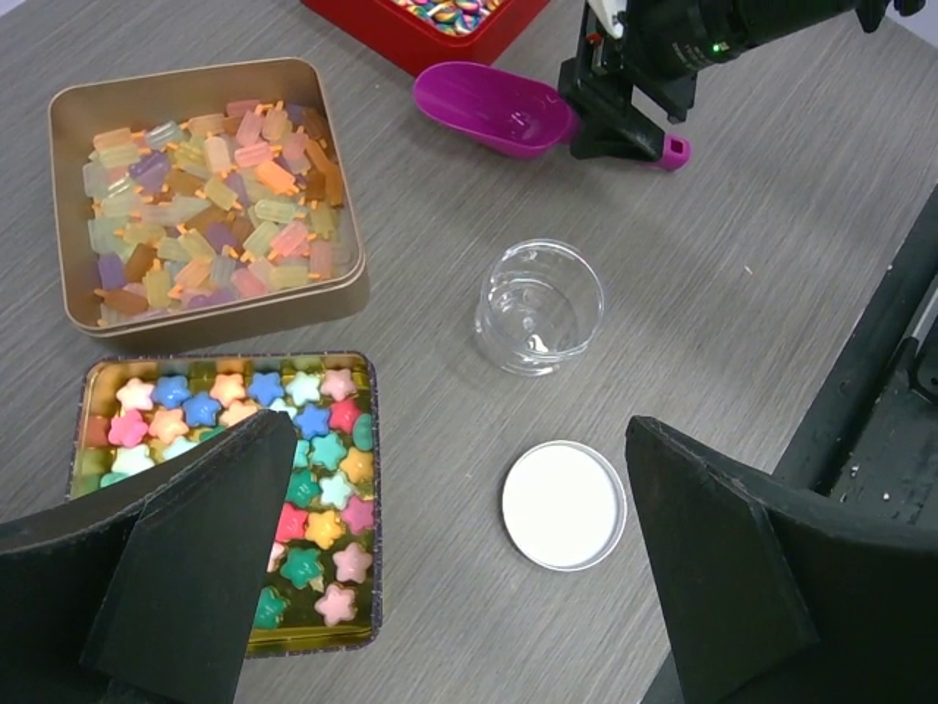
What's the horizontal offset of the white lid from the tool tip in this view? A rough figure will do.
right by 0.07 meters
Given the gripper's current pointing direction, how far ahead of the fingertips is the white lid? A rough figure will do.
0.09 meters
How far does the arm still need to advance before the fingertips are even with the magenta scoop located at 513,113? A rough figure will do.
0.36 meters
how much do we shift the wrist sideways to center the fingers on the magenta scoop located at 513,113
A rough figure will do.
right by 0.04 meters
